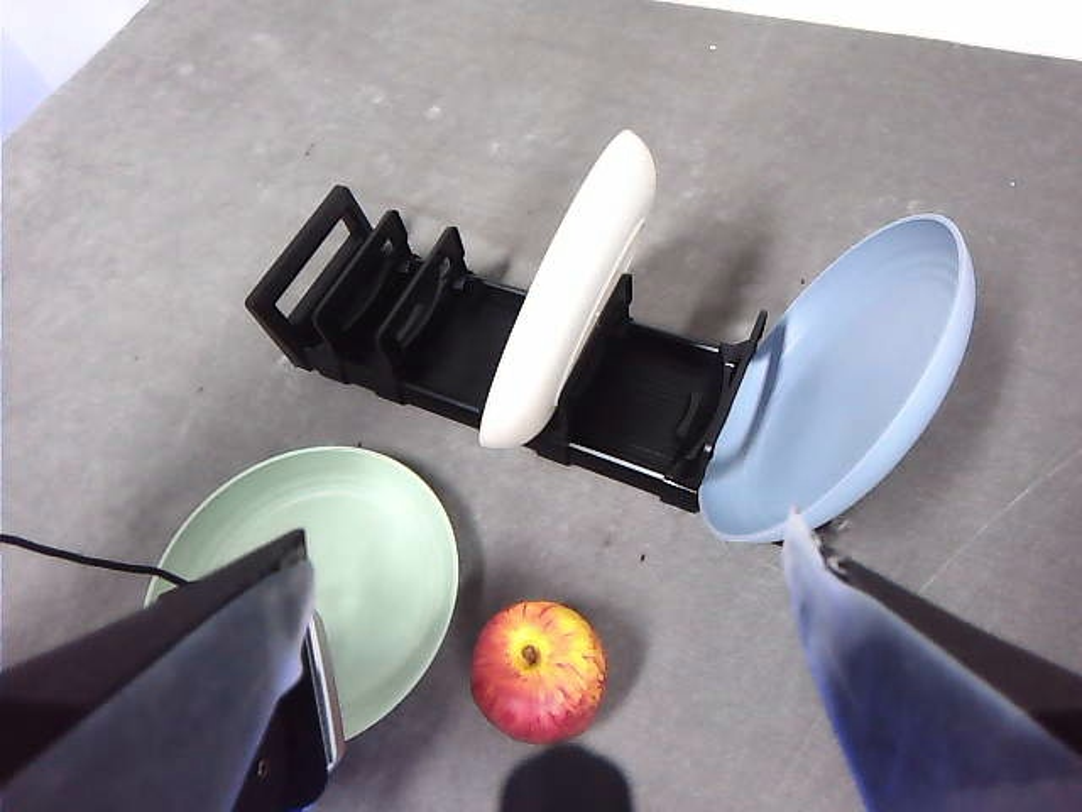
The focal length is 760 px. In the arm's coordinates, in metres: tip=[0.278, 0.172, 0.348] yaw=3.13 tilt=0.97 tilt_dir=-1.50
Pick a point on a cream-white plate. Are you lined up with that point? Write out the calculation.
Cream-white plate: at (568, 286)
Going straight down, the gripper lands at: (620, 797)
Offset right in the picture ~ -0.010 m
Offset up in the picture ~ 0.191 m
Picture right, in the arm's axes = (cos(yaw), sin(yaw)) = (cos(3.13), sin(3.13)) = (-1.000, 0.012)
Picture up, in the arm's axes = (-sin(yaw), cos(yaw)) = (-0.012, -1.000)
Move = offset right * picture right + offset up * picture up = -0.010 * (-1.000, 0.012) + 0.191 * (-0.012, -1.000) = (0.008, -0.191) m
Target = tip + move = (0.278, 0.172) + (0.008, -0.191) = (0.286, -0.019) m
Distance to move = sqrt(0.008**2 + (-0.191)**2) = 0.191 m
Lined up (within 0.02 m)? 0.191 >= 0.02, so no
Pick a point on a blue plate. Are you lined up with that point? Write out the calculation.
Blue plate: at (847, 378)
Going straight down, the gripper lands at: (620, 797)
Offset right in the picture ~ 0.135 m
Offset up in the picture ~ 0.193 m
Picture right, in the arm's axes = (cos(yaw), sin(yaw)) = (cos(3.13), sin(3.13)) = (-1.000, 0.012)
Picture up, in the arm's axes = (-sin(yaw), cos(yaw)) = (-0.012, -1.000)
Move = offset right * picture right + offset up * picture up = 0.135 * (-1.000, 0.012) + 0.193 * (-0.012, -1.000) = (-0.137, -0.191) m
Target = tip + move = (0.278, 0.172) + (-0.137, -0.191) = (0.141, -0.019) m
Distance to move = sqrt((-0.137)**2 + (-0.191)**2) = 0.235 m
Lined up (within 0.02 m)? 0.235 >= 0.02, so no
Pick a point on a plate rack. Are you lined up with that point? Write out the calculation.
Plate rack: at (443, 345)
Going straight down, the gripper lands at: (620, 797)
Offset right in the picture ~ -0.119 m
Offset up in the picture ~ 0.300 m
Picture right, in the arm's axes = (cos(yaw), sin(yaw)) = (cos(3.13), sin(3.13)) = (-1.000, 0.012)
Picture up, in the arm's axes = (-sin(yaw), cos(yaw)) = (-0.012, -1.000)
Move = offset right * picture right + offset up * picture up = -0.119 * (-1.000, 0.012) + 0.300 * (-0.012, -1.000) = (0.115, -0.301) m
Target = tip + move = (0.278, 0.172) + (0.115, -0.301) = (0.393, -0.129) m
Distance to move = sqrt(0.115**2 + (-0.301)**2) = 0.322 m
Lined up (within 0.02 m)? 0.322 >= 0.02, so no
